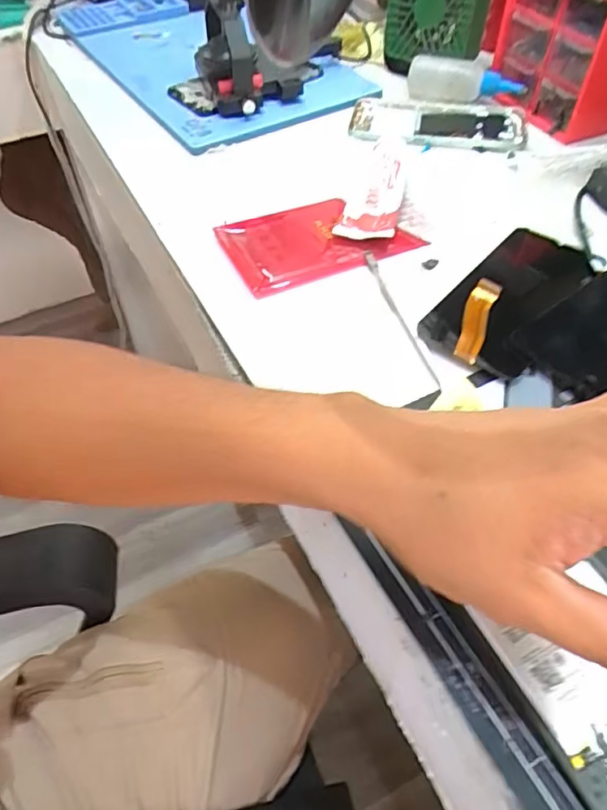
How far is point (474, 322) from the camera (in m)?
0.333
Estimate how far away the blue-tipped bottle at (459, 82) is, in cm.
57.3
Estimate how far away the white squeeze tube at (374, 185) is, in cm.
45.3
